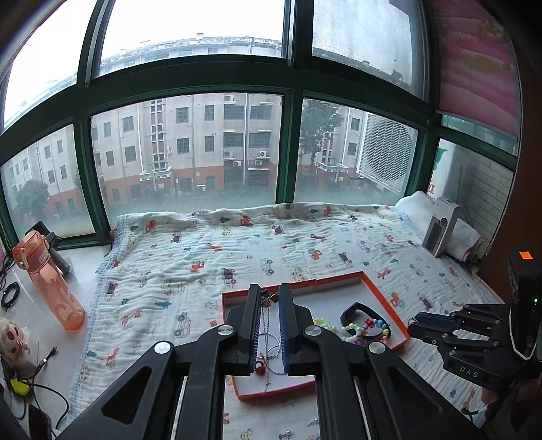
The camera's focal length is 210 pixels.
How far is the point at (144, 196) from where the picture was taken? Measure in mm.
531 millimetres

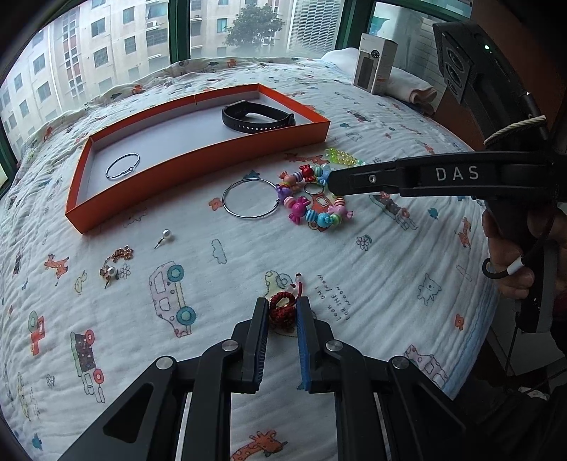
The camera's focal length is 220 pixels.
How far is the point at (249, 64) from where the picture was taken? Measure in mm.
474 millimetres

